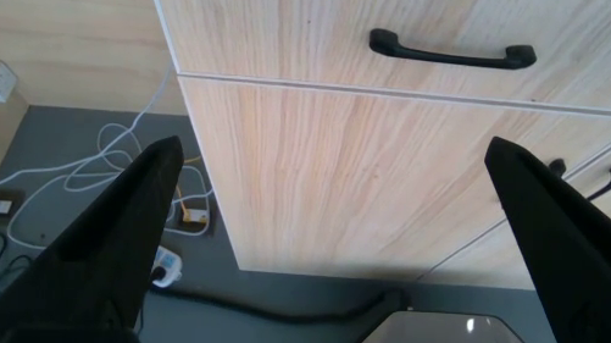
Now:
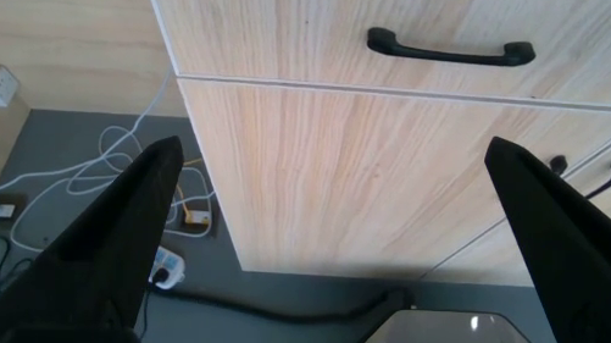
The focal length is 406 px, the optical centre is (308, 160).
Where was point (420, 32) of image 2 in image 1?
[422, 34]
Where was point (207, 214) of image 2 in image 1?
[205, 212]
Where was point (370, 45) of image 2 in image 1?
[372, 46]
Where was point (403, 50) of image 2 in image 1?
[404, 52]
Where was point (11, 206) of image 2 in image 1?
[8, 202]
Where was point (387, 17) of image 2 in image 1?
[389, 18]
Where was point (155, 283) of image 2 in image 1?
[152, 281]
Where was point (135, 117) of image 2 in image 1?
[135, 115]
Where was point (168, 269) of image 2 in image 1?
[166, 267]
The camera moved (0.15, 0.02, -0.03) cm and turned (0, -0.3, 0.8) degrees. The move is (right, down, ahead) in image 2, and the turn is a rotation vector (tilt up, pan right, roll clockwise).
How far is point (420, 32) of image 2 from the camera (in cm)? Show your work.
In image 1: (422, 34)
Lens distortion: small
With the camera's turn undone = (422, 34) rotated by (0, 0.3, -0.8) degrees = (423, 32)
Disparity in x = 423 − 420 = 3 px, too small to triangulate
Depth ≈ 29.3 cm
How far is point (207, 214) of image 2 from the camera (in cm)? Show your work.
In image 1: (205, 212)
Lens distortion: small
With the camera's turn undone = (205, 212) rotated by (0, 0.3, -0.8) degrees = (208, 213)
Disparity in x = 208 − 207 = 1 px, too small to triangulate
Depth ≈ 105.0 cm
